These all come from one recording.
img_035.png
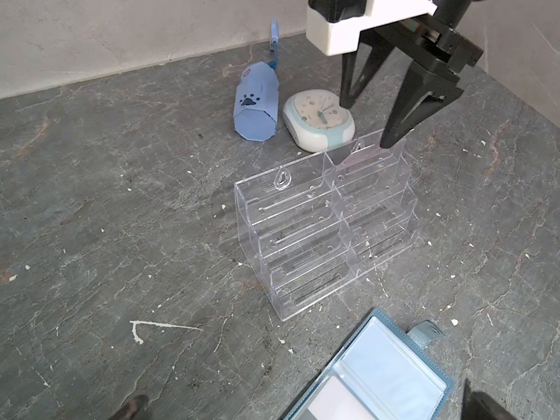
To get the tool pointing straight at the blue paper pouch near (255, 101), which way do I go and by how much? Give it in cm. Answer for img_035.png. Left by 6.5 cm / up by 5.0 cm.
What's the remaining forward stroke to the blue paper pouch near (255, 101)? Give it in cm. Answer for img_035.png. 37.7 cm.
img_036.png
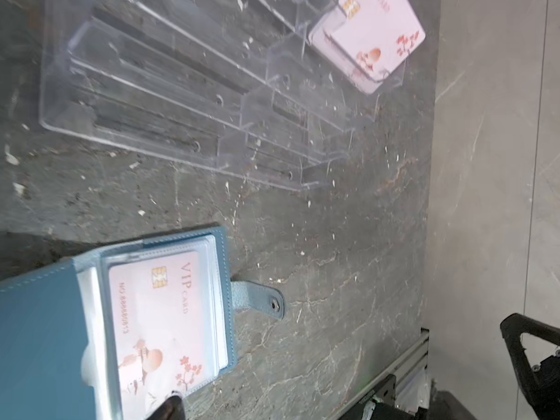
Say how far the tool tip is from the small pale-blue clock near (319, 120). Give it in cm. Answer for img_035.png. 42.0 cm.
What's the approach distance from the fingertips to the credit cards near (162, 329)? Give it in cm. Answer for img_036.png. 8.9 cm.
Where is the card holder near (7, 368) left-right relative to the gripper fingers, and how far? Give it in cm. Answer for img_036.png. Left by 12.8 cm.
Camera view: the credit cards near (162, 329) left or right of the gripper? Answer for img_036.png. Left.
